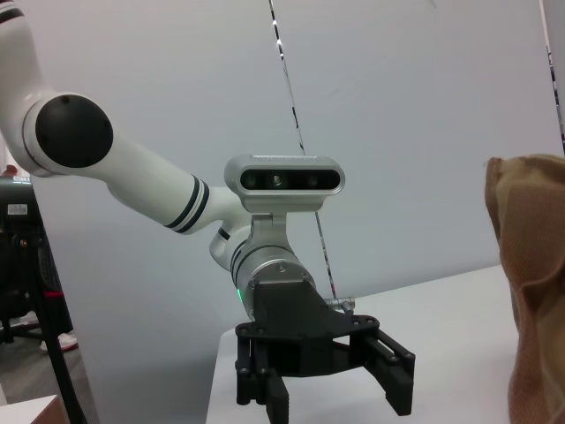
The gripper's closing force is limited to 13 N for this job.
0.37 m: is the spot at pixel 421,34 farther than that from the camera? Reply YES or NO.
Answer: YES
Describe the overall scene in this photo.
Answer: A white robot arm with dark bands reaches in from the left, ending in a silver camera and a black gripper. Behind it are a plain pale wall or panel and a white surface, with brown fabric at the right edge. Some dark equipment and part of a floor can be seen at the far left.
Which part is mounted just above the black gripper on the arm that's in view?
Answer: A silver, rounded camera-like device with a dark front is mounted above the gripper.
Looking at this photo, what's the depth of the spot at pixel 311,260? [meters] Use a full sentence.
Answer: The camera sees the spot at pixel 311,260 at a depth of 0.861 m.
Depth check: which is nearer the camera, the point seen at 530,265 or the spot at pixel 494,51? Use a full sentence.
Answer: Between the point seen at 530,265 and the spot at pixel 494,51, the one closer to the camera is the point seen at 530,265.
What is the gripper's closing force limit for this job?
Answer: The closing force limit is 13 N.
